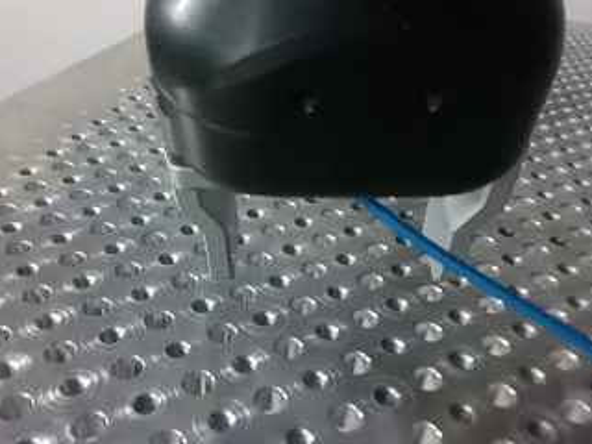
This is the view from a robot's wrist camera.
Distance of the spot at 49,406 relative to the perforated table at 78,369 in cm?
1.3
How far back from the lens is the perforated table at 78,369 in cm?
15.1
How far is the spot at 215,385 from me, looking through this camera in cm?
15.0
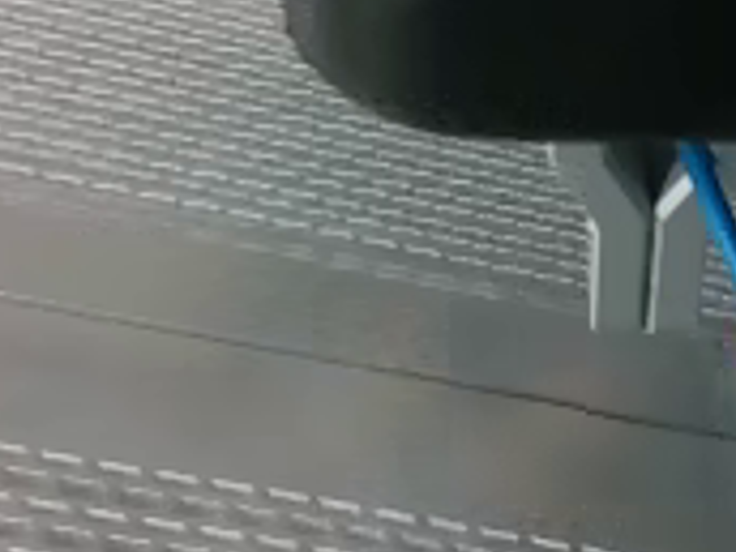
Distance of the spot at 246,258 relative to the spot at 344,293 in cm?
4.5
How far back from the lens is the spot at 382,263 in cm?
58.3
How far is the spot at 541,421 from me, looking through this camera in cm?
53.4
